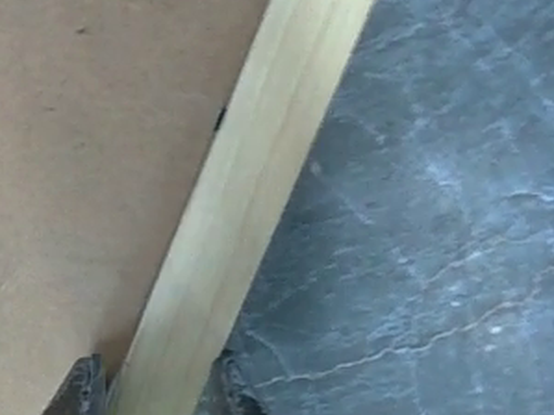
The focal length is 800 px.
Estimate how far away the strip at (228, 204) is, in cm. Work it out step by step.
Actual size ~ 1.5 cm
Edges: (194, 189), (276, 225)
Size in pixels = sqrt((276 - 194)**2 + (225 - 189)**2) = 90 px
Depth = focal length * actual size / size in pixels = 800 * 1.5 / 90 = 13.3 cm
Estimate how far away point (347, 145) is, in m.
0.146
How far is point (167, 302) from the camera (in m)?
0.143
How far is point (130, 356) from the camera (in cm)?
14.7
